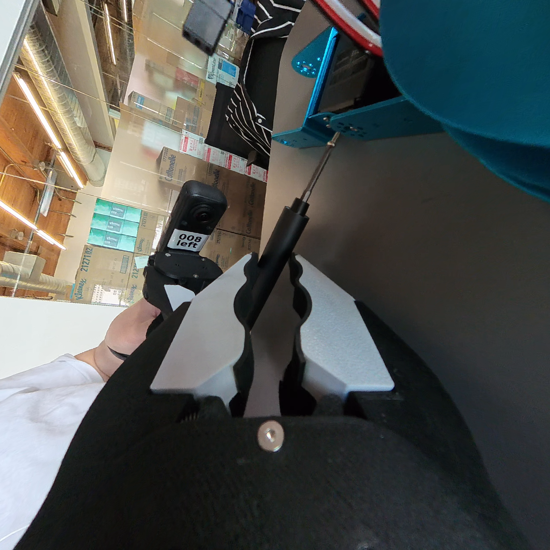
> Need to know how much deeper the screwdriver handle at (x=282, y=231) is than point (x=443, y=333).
Approx. 5.1 cm.
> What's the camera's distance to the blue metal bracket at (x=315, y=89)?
Approx. 14.2 cm.
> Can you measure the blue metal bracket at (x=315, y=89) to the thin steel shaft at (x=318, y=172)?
Approx. 6.0 cm.
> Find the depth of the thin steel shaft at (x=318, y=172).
Approx. 12.6 cm.
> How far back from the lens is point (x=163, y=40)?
Approx. 246.3 cm.
